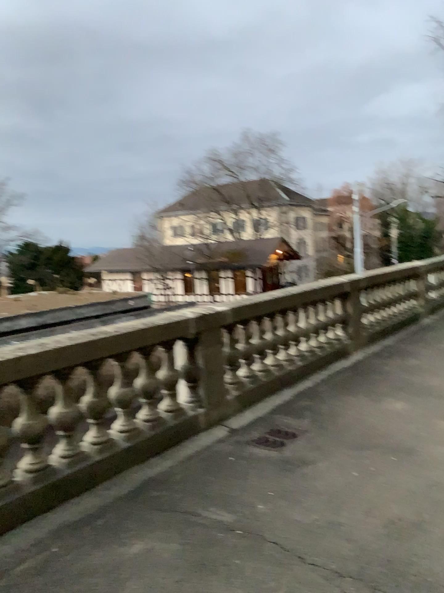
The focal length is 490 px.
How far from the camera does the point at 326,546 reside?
8.39ft

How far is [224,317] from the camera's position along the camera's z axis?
457 cm

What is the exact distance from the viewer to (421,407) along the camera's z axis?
459cm

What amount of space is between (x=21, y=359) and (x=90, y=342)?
19.8 inches

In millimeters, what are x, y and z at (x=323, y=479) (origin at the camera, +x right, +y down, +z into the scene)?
(698, 1285, 3324)

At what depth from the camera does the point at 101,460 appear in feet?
11.6

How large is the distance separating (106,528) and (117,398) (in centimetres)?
97

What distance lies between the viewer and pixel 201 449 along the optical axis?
161 inches

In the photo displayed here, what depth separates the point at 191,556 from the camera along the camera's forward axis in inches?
102

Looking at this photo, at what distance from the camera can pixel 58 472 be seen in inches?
130

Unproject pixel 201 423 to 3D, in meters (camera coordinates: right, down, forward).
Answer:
(-0.18, 1.20, 4.41)

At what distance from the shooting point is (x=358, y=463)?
3.53 m

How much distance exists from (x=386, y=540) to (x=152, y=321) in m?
2.23

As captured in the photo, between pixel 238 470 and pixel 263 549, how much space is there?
104cm

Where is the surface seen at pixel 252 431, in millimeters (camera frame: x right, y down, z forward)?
(283, 1282, 4461)

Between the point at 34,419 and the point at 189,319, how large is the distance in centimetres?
152

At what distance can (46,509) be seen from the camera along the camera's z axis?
3180 mm
